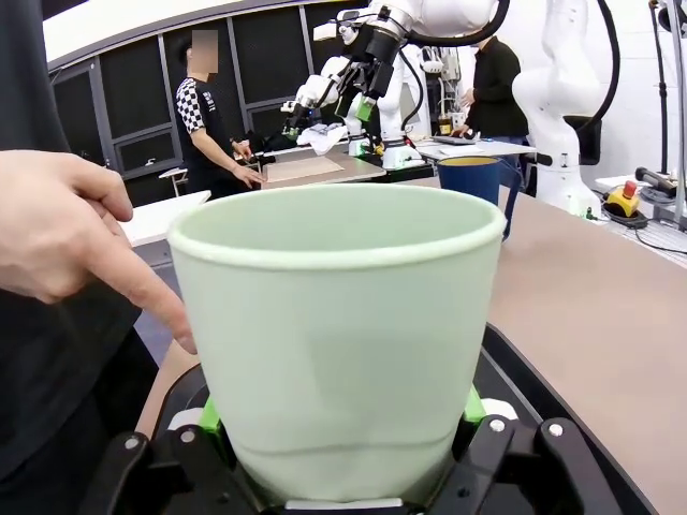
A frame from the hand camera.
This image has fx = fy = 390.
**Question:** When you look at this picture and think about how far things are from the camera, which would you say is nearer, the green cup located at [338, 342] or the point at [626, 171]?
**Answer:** green cup located at [338, 342]

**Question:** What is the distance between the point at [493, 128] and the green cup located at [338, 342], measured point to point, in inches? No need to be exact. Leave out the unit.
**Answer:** 107

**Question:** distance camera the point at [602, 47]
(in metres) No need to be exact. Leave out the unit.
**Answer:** 2.30

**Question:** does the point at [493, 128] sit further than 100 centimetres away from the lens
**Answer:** Yes

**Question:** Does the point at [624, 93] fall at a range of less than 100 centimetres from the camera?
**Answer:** No

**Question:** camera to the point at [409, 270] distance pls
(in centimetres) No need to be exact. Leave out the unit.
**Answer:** 7

